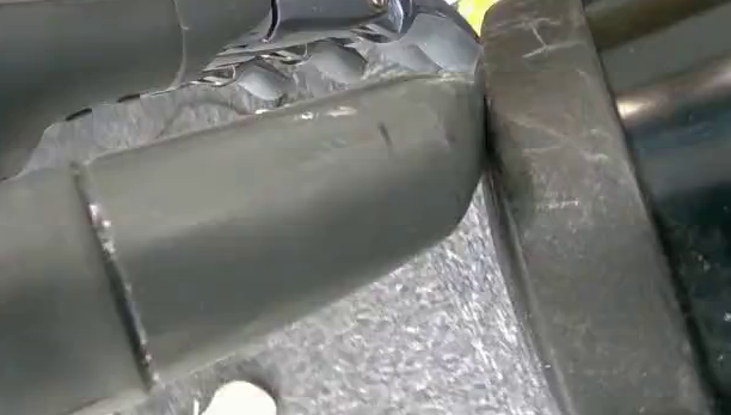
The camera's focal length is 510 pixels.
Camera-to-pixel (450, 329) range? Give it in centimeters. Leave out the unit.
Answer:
66.3
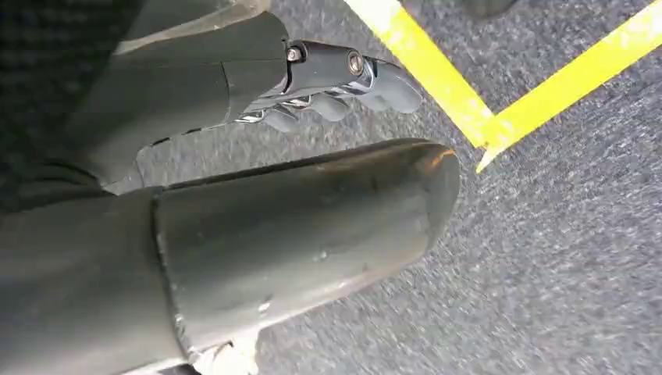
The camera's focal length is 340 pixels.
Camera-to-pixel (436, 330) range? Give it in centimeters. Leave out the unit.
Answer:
75.7
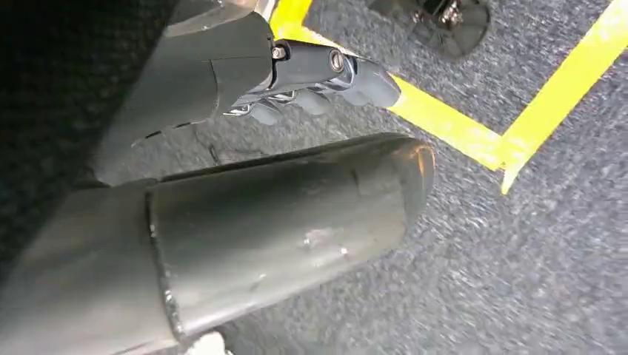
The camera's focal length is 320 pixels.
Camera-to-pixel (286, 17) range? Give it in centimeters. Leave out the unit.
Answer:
60.8
